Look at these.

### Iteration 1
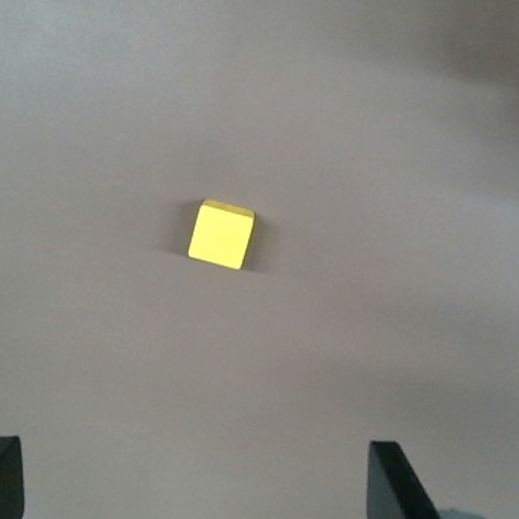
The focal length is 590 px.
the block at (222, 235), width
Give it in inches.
approx. 2.2 inches

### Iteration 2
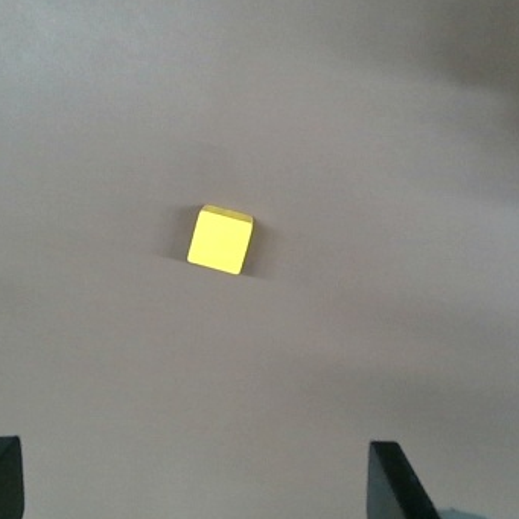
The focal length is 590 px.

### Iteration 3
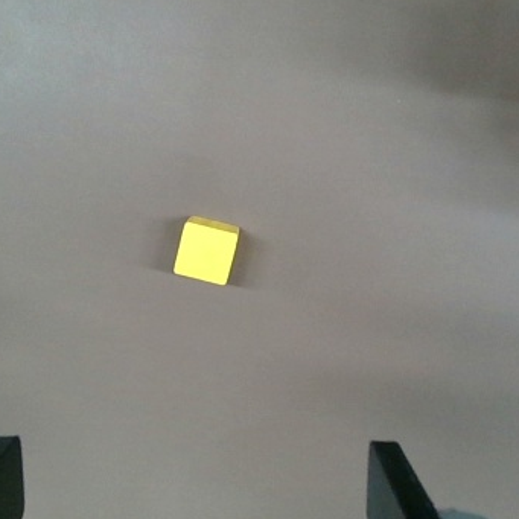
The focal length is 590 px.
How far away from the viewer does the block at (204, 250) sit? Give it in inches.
approx. 21.1 inches
